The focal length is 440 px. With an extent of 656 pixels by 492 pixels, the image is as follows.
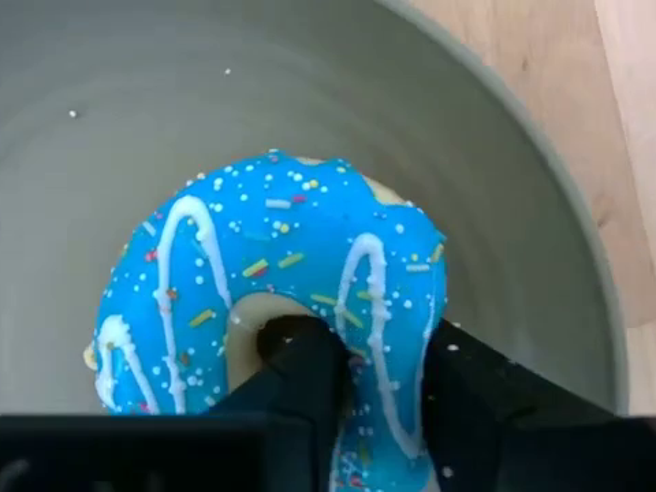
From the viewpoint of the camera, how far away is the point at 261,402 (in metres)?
0.061

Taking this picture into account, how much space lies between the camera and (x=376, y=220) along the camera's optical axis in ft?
0.267

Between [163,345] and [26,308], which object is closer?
[163,345]

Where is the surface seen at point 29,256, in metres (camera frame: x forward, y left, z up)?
(0.116, 0.078, -0.003)

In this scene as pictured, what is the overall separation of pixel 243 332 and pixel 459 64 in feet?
0.257

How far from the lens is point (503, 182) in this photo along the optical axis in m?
0.107

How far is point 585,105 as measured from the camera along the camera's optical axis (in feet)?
0.339

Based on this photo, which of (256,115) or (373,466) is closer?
(373,466)

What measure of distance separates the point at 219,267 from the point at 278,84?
0.049 meters

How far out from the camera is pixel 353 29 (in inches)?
4.11

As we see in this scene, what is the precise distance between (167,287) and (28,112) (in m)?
0.066

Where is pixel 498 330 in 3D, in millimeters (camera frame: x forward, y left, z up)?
(109, -42, -21)

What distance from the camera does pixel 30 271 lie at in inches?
4.56

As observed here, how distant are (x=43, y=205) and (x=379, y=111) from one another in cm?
8.9

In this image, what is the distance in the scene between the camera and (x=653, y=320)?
0.357 feet

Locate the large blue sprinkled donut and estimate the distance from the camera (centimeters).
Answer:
(275,260), 8.4 centimeters

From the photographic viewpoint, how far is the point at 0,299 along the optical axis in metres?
0.118
